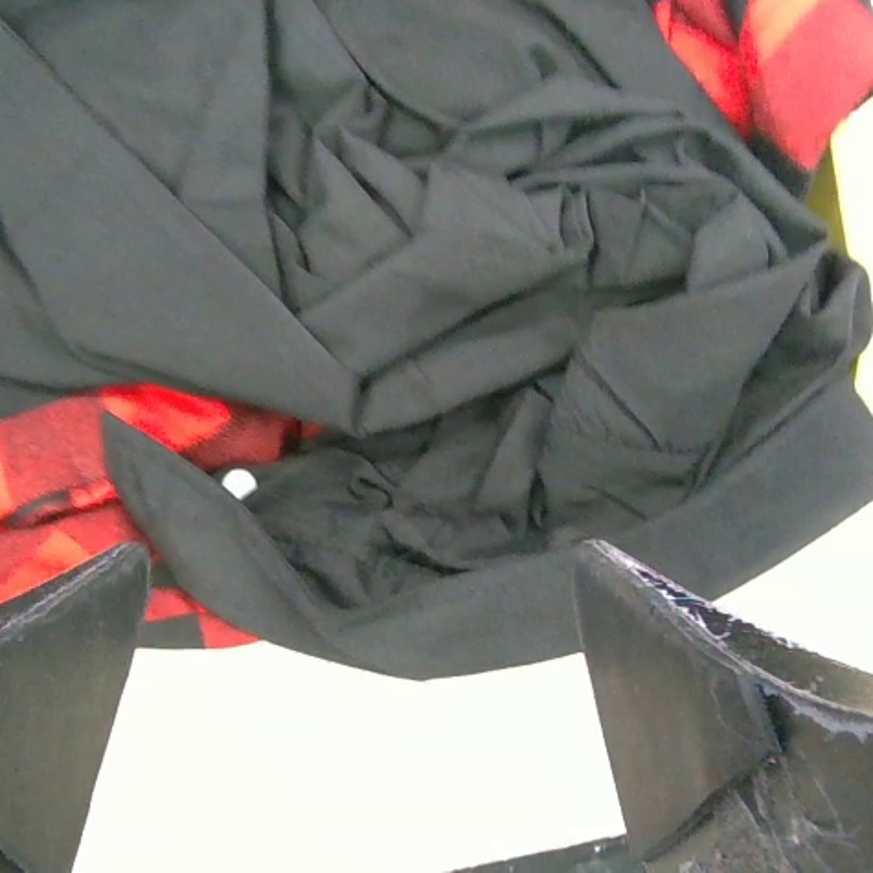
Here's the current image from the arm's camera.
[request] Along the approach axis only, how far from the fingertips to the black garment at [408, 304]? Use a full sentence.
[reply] Counting only the direction the gripper points, the black garment at [408, 304] is ahead of the jaw tips by 90 millimeters.
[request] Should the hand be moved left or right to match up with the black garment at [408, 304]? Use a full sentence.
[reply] Horizontally, the black garment at [408, 304] is offset from the gripper to the right.
